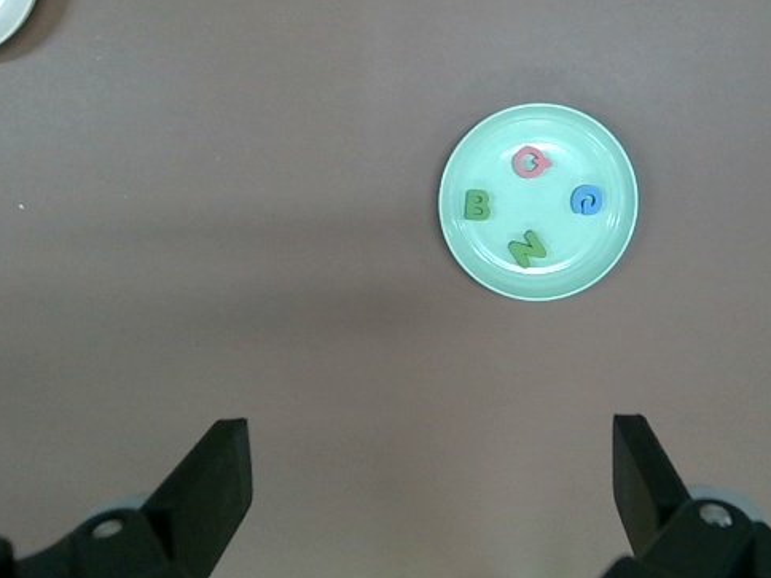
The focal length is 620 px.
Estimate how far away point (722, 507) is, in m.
0.105
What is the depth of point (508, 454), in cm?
67.1
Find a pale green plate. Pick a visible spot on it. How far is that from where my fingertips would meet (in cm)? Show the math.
Where the fingertips would meet: at (431, 427), depth: about 16.4 cm
Pale green plate: at (537, 231), depth: about 63.7 cm
Ahead = object depth - fingertip depth = 63.7 - 16.4 = 47.3 cm
Right of the fingertips: about 7.8 cm
Down from the fingertips: about -3.0 cm
Distance = sqrt(ahead^2 + right^2 + down^2) = sqrt(47.3^2 + 7.8^2 + (-3.0)^2) = 48.0 cm
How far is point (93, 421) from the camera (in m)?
0.667
